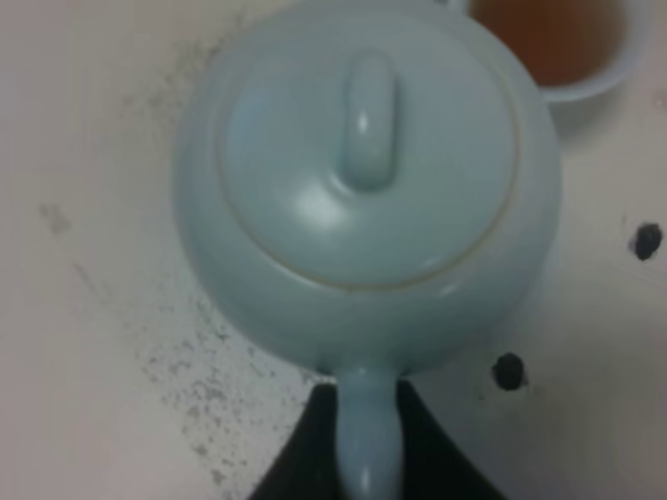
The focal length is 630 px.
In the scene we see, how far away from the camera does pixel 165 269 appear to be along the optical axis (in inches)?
8.05

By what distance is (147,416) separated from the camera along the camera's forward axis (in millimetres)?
192

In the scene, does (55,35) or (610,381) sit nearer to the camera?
(610,381)

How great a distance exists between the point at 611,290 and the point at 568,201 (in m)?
0.03

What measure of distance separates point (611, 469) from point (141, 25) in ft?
0.68

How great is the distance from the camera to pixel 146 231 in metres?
0.21

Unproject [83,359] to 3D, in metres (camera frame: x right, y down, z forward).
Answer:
(-0.077, 0.033, 0.198)

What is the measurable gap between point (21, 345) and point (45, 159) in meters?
0.06

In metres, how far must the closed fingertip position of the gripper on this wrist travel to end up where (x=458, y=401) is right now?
0.08

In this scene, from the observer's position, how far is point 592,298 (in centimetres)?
20.2

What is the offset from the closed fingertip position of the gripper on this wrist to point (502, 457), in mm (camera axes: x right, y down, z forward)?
(47, 31, 72)

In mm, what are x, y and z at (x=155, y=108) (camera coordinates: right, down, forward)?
(-61, -51, 220)

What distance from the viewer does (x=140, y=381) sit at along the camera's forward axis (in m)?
0.20

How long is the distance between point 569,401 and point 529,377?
0.01 metres

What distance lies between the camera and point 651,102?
218mm

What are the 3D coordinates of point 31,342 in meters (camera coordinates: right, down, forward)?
(-0.094, 0.028, 0.200)

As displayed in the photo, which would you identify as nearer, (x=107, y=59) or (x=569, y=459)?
(x=569, y=459)

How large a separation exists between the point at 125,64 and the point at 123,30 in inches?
0.54

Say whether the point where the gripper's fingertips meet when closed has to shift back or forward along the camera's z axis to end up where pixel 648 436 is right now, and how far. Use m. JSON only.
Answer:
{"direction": "back", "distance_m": 0.025}

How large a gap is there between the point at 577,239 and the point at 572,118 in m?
0.04

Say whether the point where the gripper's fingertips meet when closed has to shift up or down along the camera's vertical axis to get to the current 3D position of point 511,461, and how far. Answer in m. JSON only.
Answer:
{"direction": "down", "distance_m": 0.032}

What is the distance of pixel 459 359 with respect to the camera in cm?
19.8

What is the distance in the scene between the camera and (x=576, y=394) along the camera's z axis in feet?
0.64

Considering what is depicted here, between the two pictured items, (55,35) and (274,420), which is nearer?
(274,420)

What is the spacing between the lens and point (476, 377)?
0.20 meters
